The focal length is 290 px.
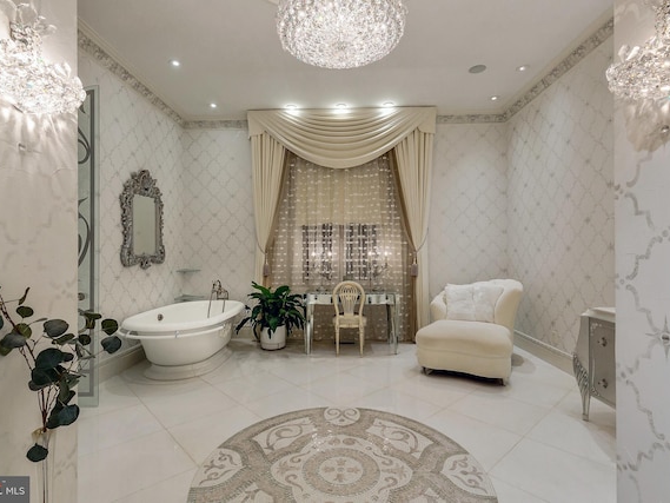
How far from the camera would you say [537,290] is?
139 inches

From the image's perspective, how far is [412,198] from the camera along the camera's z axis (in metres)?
4.10

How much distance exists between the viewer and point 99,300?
2525mm

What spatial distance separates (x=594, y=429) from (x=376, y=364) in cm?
181

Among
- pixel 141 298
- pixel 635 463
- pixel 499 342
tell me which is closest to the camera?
pixel 635 463

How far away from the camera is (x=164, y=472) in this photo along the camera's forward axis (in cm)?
163

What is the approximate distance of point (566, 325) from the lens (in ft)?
10.2

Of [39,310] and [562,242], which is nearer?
[39,310]

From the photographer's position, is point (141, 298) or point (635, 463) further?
point (141, 298)

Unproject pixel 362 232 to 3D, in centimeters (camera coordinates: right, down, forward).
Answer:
(37, -27, 419)

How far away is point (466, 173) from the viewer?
166 inches

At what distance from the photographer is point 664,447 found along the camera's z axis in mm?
881

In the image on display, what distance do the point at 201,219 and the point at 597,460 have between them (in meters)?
4.59

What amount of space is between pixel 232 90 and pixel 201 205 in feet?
5.35

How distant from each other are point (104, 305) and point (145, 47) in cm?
250

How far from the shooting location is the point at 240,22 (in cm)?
247

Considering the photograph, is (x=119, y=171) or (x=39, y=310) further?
(x=119, y=171)

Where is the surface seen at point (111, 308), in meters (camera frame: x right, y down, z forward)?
(-2.23, 0.56, 2.85)

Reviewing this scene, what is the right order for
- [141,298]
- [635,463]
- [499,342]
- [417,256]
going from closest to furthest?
[635,463] < [499,342] < [141,298] < [417,256]

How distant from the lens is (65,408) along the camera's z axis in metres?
0.87

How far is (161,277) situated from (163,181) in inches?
48.4

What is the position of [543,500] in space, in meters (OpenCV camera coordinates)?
(1.03, 1.23, 1.50)

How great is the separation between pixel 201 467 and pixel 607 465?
2.32 metres
